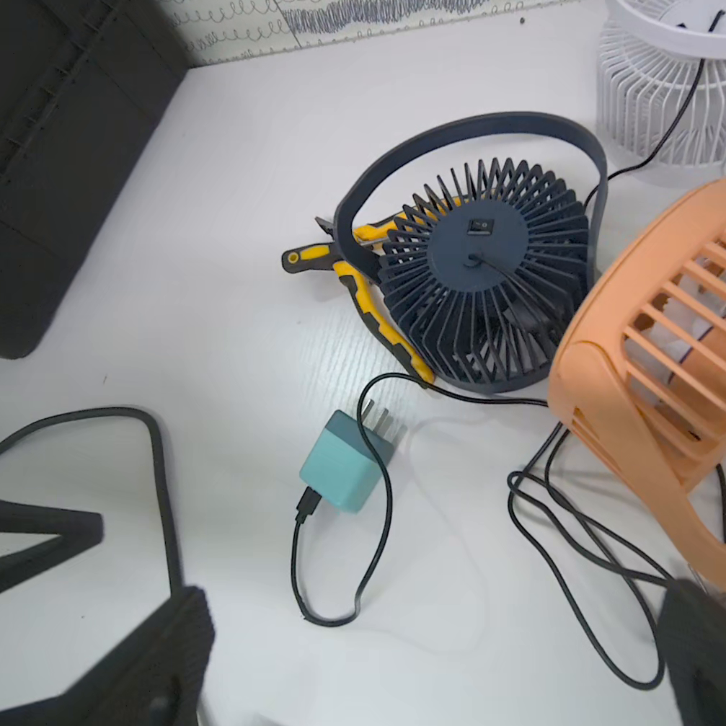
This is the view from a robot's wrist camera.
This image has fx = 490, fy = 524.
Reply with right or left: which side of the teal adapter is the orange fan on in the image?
right

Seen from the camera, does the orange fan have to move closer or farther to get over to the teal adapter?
farther

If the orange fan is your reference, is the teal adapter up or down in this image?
down

